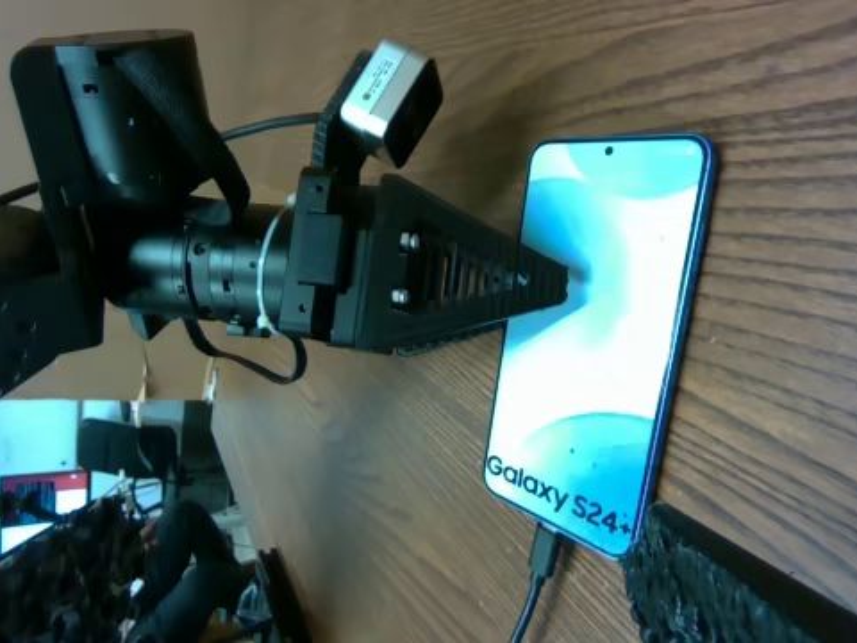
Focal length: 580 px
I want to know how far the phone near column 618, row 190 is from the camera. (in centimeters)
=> 22.6
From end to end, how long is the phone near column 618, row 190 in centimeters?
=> 16.1
